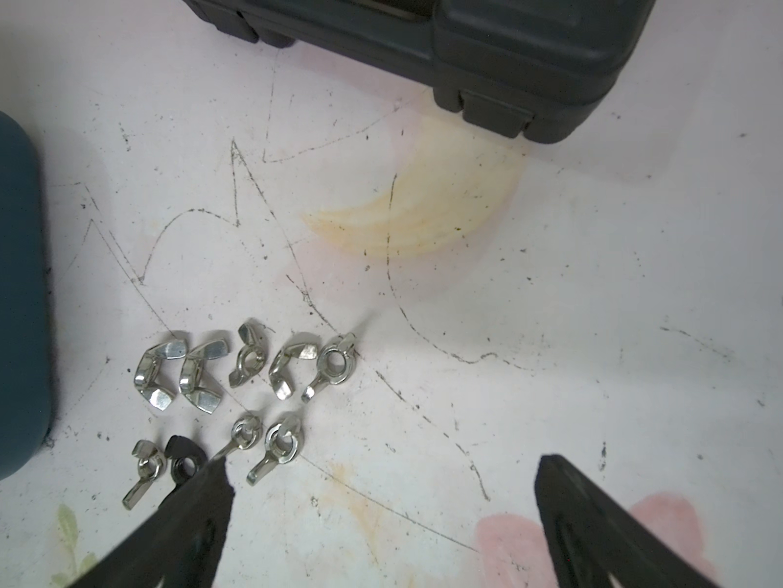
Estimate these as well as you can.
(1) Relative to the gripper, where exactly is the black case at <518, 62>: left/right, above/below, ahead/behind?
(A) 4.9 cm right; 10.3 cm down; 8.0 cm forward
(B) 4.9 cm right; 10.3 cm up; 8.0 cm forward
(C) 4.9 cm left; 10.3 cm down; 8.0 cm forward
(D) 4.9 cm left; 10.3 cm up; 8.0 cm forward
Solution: B
